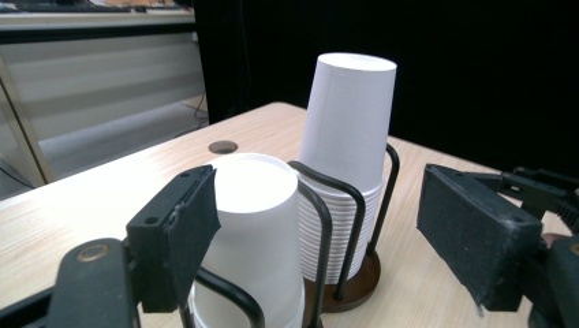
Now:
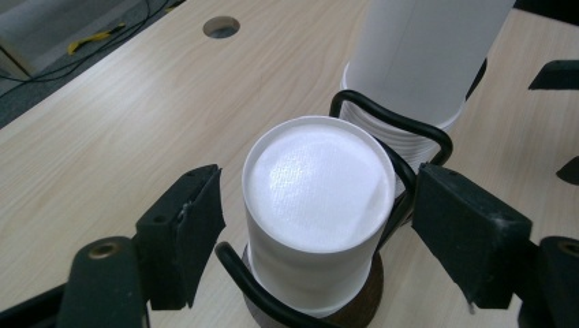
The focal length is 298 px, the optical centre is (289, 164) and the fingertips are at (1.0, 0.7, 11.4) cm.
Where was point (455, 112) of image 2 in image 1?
[374, 186]
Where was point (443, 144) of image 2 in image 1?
[358, 201]
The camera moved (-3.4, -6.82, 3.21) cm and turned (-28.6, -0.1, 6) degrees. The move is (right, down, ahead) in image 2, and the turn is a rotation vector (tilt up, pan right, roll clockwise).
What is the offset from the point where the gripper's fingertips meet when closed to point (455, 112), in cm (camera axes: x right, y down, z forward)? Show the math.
Match in image 1: (374, 186)
Lens distortion: small
Without the rotation = (374, 186) rotated by (28.6, 0.1, -6) degrees = (377, 19)
Disparity in y = 19 - 112 = -93 px
Pixels from centre = 19 - 164 = -145 px
Depth = (focal length × move down - pixels from centre × move ahead) / disparity = (298 × (-6.82) - (-145) × 3.21) / (-93) = (-2032.36 - (-465.45)) / (-93) = -1566.91 / (-93) = 16.8 cm
Right of the camera = (x - centre x) × depth / focal length = (455 - 289) × 16.8 / 298 = 9.4 cm
Down from the camera = (y - centre y) × depth / focal length = (112 - 164) × 16.8 / 298 = -2.9 cm
From the fingertips = (right, down, depth) - fingertips = (9.4, -2.9, 16.8) - (1.0, 0.7, 11.4) = (8.4, -3.6, 5.4) cm
Would the fingertips close on that exact spot? no
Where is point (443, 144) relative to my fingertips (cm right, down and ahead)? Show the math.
Match in image 1: (358, 201)
Lens distortion: small
Without the rotation = (358, 201) rotated by (28.6, 0.1, -6) degrees = (359, 38)
Disparity in y = 38 - 144 = -106 px
Pixels from centre = 38 - 164 = -126 px
Depth = (focal length × move down - pixels from centre × move ahead) / disparity = (298 × (-6.82) - (-126) × 3.21) / (-106) = (-2032.36 - (-404.46)) / (-106) = -1627.9 / (-106) = 15.4 cm
Right of the camera = (x - centre x) × depth / focal length = (443 - 289) × 15.4 / 298 = 8.0 cm
Down from the camera = (y - centre y) × depth / focal length = (144 - 164) × 15.4 / 298 = -1.0 cm
From the fingertips = (right, down, depth) - fingertips = (8.0, -1.0, 15.4) - (1.0, 0.7, 11.4) = (7.0, -1.7, 4.0) cm
Would the fingertips close on that exact spot? no
